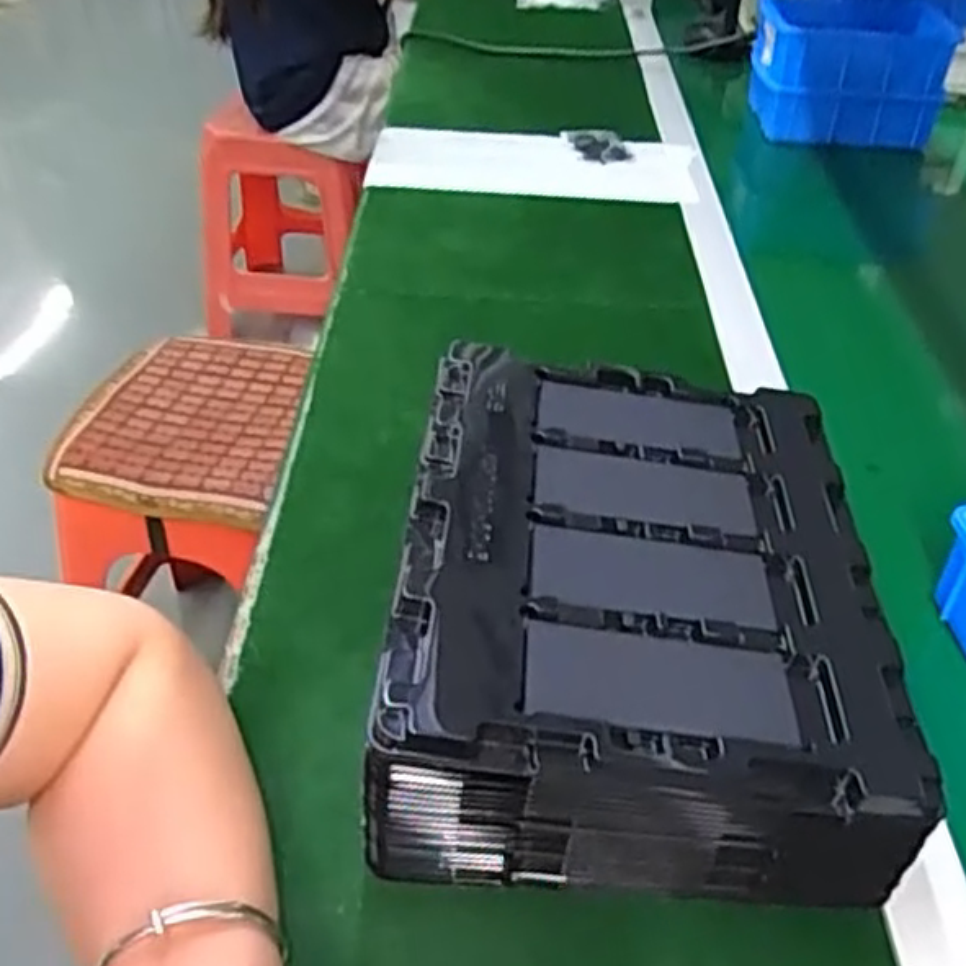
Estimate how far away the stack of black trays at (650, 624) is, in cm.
49.4
